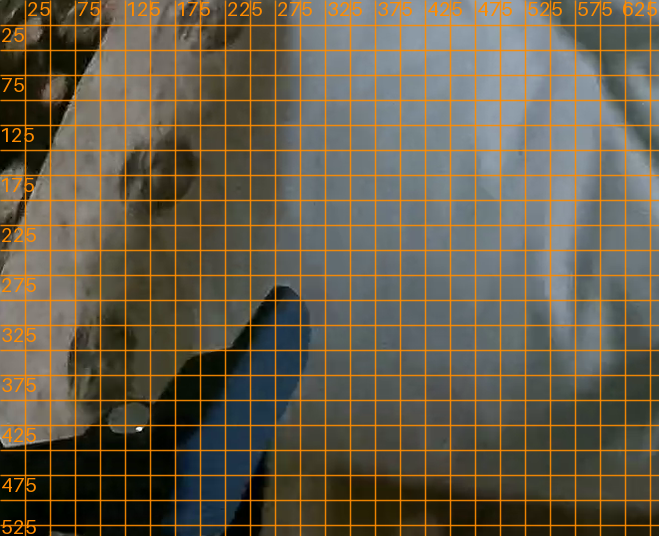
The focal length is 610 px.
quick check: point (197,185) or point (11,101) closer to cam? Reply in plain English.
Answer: Point (197,185), by the look of it.
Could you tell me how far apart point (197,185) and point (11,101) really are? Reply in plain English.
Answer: I'd say 0.201 metres.
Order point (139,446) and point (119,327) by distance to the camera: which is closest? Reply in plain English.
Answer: I'd say point (139,446).
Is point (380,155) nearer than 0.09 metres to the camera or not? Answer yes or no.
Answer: no
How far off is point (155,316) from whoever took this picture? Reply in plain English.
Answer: Maybe 0.324 metres.
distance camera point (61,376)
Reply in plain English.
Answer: I'd estimate 0.328 metres.
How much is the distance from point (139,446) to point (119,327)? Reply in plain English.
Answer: About 0.265 metres.
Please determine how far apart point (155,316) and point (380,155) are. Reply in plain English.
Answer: About 0.195 metres.
